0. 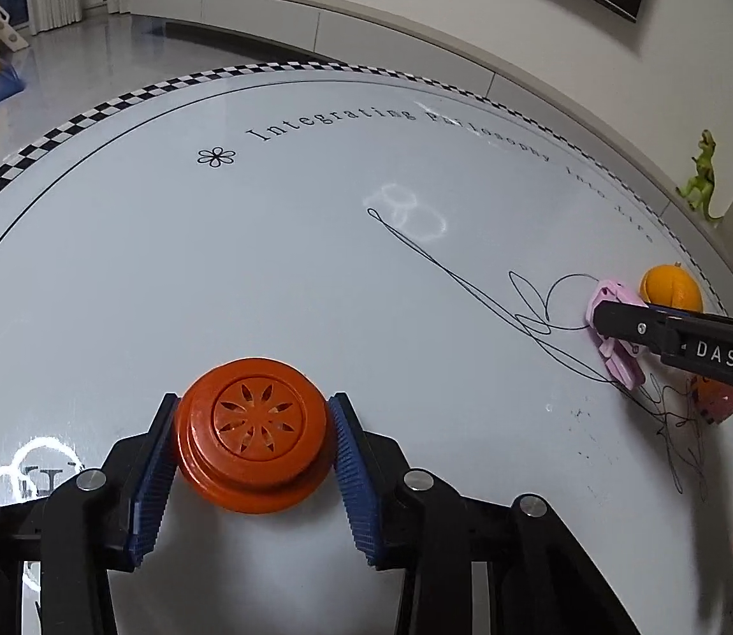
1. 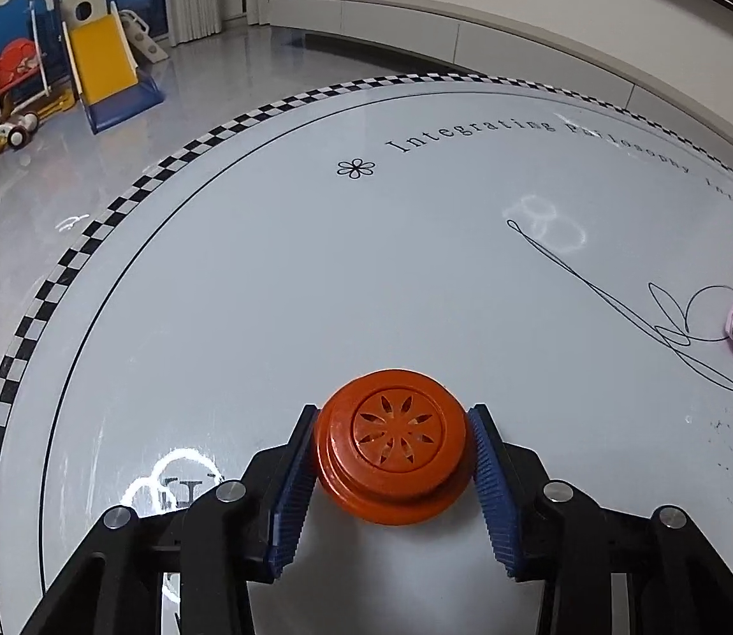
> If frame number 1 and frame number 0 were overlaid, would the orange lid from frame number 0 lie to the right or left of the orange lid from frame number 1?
Left
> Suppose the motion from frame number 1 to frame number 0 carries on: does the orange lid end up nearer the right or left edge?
Left
